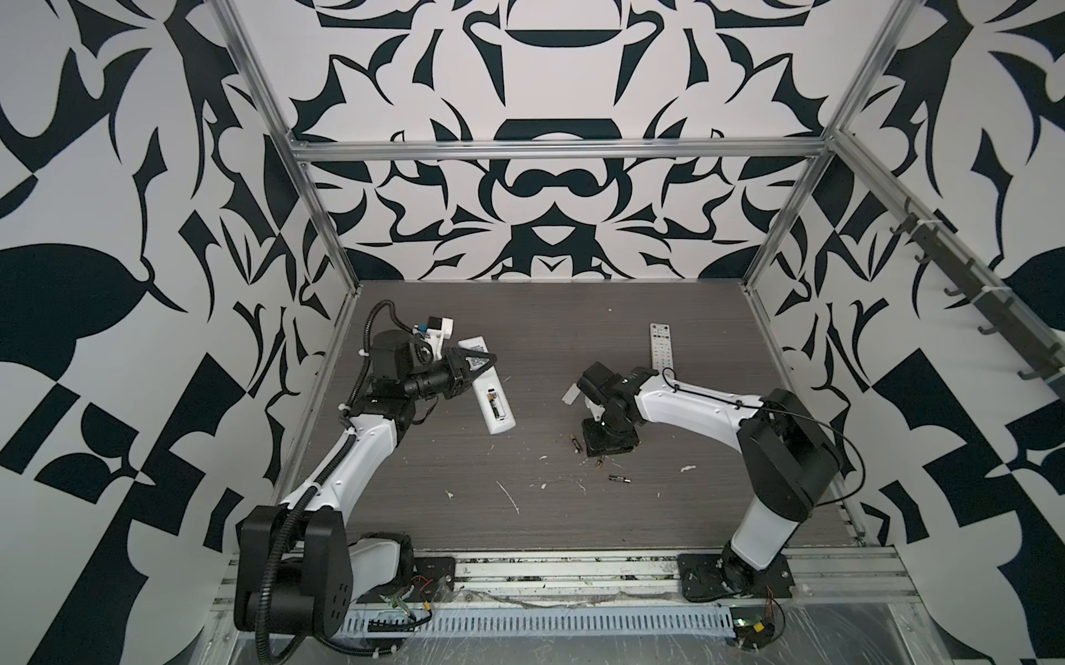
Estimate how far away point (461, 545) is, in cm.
79.6
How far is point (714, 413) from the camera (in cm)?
53.7
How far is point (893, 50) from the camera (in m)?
0.787
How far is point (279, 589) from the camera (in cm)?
41.2
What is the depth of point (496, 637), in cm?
69.7
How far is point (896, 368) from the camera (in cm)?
77.8
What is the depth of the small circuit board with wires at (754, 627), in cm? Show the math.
Opposite edges: (733, 627), (775, 627)
Real size ≈ 6.8 cm
Size in the image = 775 - 733 = 42 px
Focal length ≈ 420 px
Distance = focal length * real size / size in the image = 420 * 6.8 / 42 = 68.0 cm
